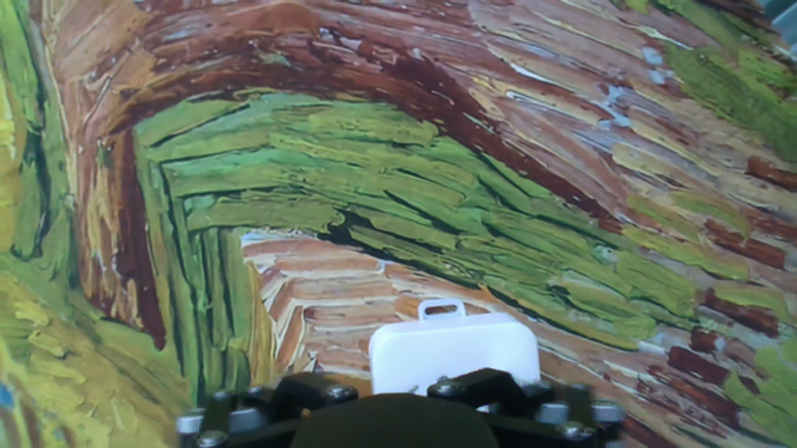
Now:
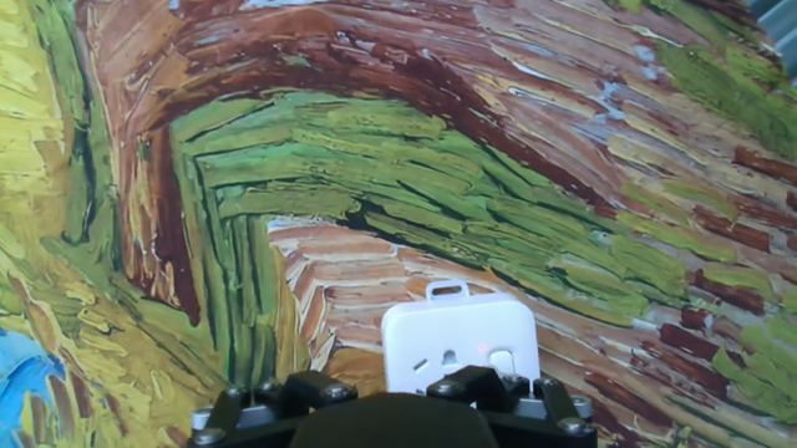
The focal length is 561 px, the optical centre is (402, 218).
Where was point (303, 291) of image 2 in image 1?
[280, 312]
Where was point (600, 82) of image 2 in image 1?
[605, 86]
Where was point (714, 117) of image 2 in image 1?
[726, 125]
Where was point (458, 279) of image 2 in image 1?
[452, 298]
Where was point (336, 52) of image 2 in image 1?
[319, 51]
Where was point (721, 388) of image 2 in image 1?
[733, 416]
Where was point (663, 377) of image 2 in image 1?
[671, 404]
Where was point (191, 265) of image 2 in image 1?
[155, 283]
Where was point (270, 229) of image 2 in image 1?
[244, 243]
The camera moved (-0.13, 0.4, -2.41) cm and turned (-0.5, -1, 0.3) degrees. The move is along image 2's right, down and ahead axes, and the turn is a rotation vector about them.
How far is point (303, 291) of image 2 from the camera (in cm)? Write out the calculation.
Same point in image 1: (280, 312)
Lens distortion: small
Without the rotation = (280, 312) rotated by (0.5, 1, -0.3) degrees = (291, 307)
Shift in y = 307 - 291 = 16 px
Pixels from centre = 307 - 218 = 89 px
Depth = (focal length · move down - pixels from centre · move ahead) / shift = (561 · 0.4 - 89 · (-2.41)) / 16 = (224.4 - (-214.49)) / 16 = 438.89 / 16 = 27.4 cm
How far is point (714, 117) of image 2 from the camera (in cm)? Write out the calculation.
Same point in image 1: (726, 125)
Lens distortion: small
Without the rotation = (726, 125) rotated by (0.5, 1, -0.3) degrees = (739, 117)
Shift in x = 739 - 714 = 25 px
Pixels from centre = 739 - 402 = 337 px
Depth = (focal length · move right - pixels from centre · move ahead) / shift = (561 · (-0.13) - 337 · (-2.41)) / 25 = (-72.93 - (-812.17)) / 25 = 739.24 / 25 = 29.6 cm
